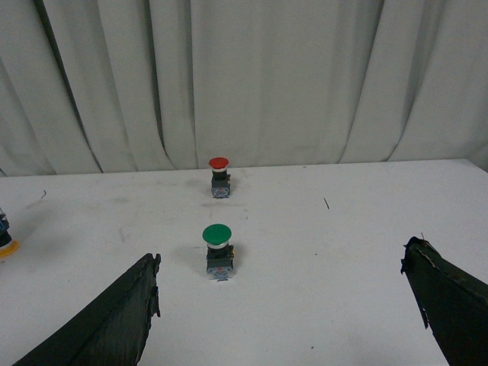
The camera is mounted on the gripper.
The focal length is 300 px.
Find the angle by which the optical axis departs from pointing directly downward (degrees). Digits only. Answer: 59
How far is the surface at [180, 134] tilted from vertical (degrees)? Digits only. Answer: 7
